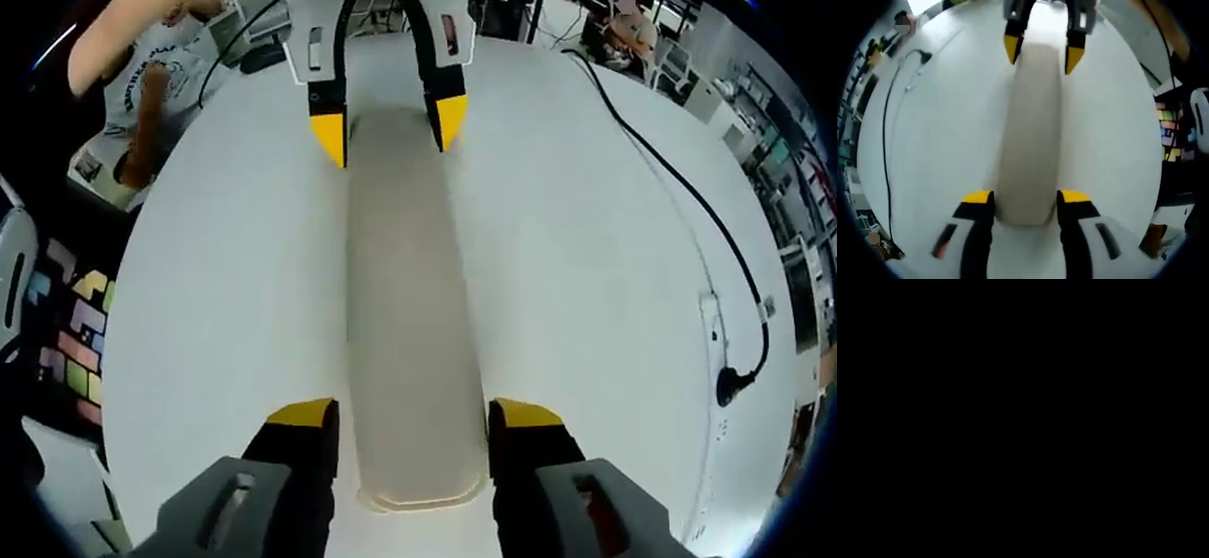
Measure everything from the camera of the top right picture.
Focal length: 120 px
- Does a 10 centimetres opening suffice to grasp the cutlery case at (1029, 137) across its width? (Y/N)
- Y.
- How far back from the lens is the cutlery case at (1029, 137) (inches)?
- Approx. 4.4 inches.
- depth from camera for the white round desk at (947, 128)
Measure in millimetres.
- Approx. 140 millimetres.
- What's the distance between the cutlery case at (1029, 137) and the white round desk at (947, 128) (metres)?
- Approx. 0.115 metres.
